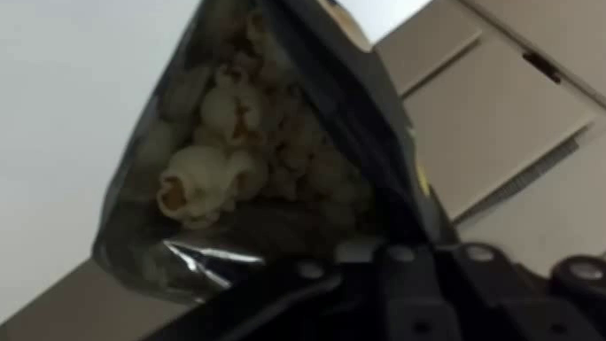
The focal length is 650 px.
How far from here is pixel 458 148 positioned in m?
0.788

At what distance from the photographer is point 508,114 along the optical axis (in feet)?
2.569

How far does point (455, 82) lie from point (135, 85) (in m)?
0.545

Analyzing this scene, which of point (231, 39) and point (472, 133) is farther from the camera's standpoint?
point (472, 133)

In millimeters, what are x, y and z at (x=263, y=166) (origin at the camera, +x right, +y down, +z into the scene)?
(-10, -1, 161)

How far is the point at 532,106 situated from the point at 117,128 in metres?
0.549

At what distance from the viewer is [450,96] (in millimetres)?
822

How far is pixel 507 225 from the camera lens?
73.2 centimetres

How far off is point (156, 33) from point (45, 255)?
178 millimetres

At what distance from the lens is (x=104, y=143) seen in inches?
15.30

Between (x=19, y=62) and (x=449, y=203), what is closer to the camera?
(x=19, y=62)

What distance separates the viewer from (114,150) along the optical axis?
395mm

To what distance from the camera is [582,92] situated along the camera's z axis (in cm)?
76.8

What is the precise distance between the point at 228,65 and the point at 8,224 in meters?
0.300

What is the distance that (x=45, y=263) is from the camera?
1.424 feet

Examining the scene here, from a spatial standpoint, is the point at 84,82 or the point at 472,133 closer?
the point at 84,82

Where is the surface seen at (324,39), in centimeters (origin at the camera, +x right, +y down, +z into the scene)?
(0.5, -2.9, 14.2)

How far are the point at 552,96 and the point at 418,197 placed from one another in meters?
0.689

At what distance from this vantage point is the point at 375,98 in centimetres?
14.2

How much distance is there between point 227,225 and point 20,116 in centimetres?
23.8

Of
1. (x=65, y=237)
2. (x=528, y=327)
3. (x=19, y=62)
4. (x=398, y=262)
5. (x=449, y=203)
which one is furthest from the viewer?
(x=449, y=203)

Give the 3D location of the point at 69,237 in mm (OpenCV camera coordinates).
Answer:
(-155, 45, 428)

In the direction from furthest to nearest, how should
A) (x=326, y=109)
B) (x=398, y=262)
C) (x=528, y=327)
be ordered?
(x=326, y=109)
(x=398, y=262)
(x=528, y=327)
